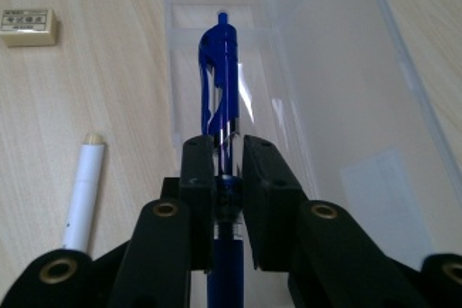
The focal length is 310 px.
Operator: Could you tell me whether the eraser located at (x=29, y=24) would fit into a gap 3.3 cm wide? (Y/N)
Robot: Y
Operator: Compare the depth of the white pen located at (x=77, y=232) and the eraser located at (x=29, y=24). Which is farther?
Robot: the eraser
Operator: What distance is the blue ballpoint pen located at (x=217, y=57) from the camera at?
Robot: 11.1 cm
